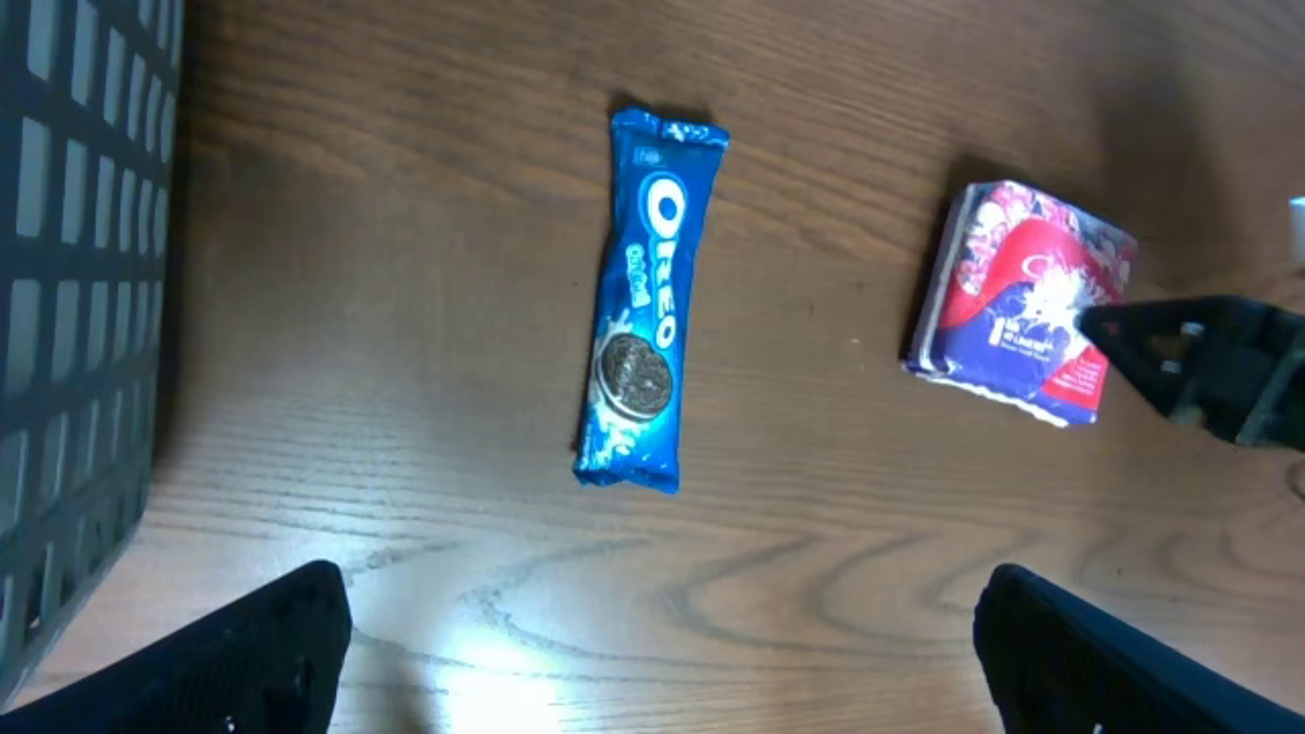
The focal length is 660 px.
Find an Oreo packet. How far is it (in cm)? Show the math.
Location: (667, 151)
Edge pixels: (631, 480), (671, 121)
Size in pixels = √((671 − 631)² + (480 − 121)²) = 361 px
Real size ≈ 19.2 cm
Distance from the camera = focal length × real size ÷ size in pixels = 660 × 19.2 ÷ 361 = 35.1 cm
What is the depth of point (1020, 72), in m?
0.443
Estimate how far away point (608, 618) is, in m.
0.385
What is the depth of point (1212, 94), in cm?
50.4
